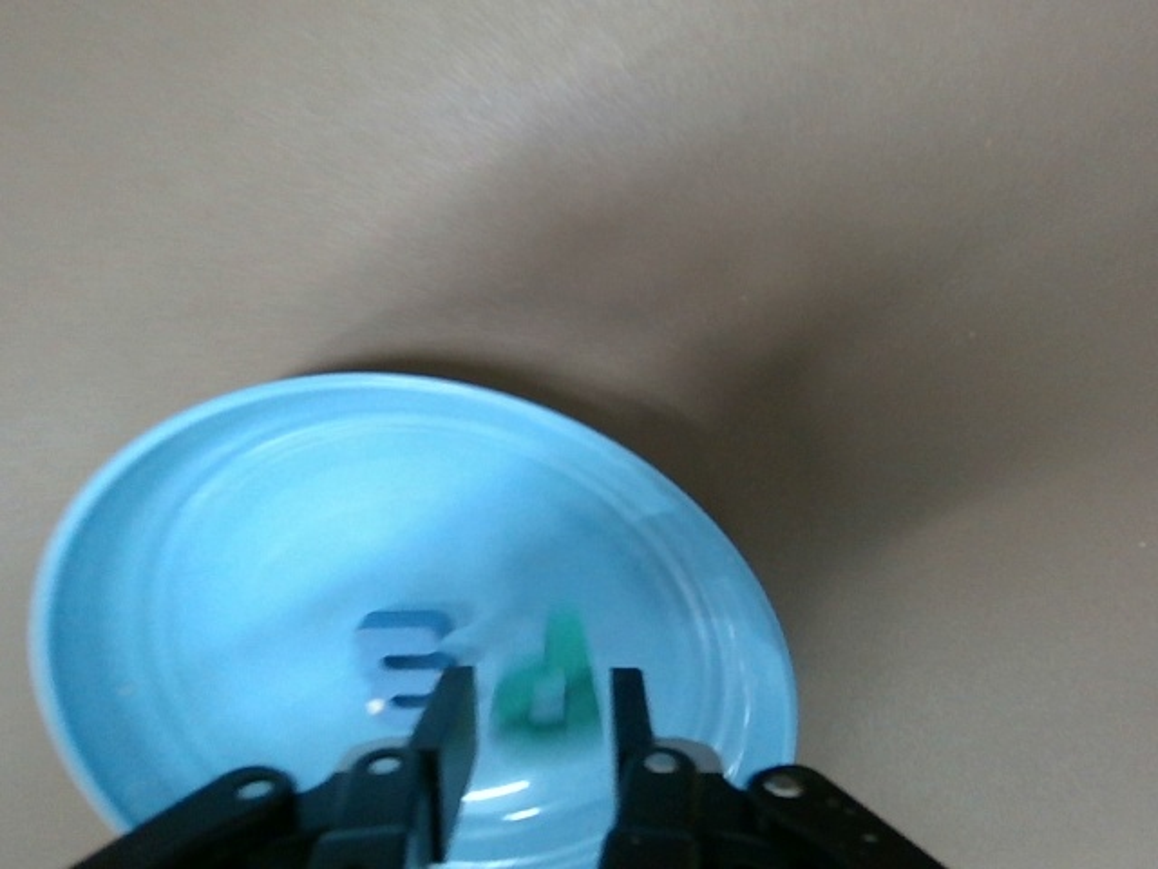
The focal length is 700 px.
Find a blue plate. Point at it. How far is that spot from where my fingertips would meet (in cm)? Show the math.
Where the fingertips would meet: pixel (540, 707), depth: about 16.4 cm
Blue plate: pixel (263, 583), depth: about 19.0 cm
Ahead = object depth - fingertip depth = 19.0 - 16.4 = 2.6 cm
Right of the fingertips: about -7.7 cm
Down from the fingertips: about -2.4 cm
Total distance = sqrt(ahead^2 + right^2 + down^2) = sqrt(2.6^2 + (-7.7)^2 + (-2.4)^2) = 8.5 cm
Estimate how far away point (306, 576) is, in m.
0.189
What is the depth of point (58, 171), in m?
0.160
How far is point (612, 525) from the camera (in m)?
0.175
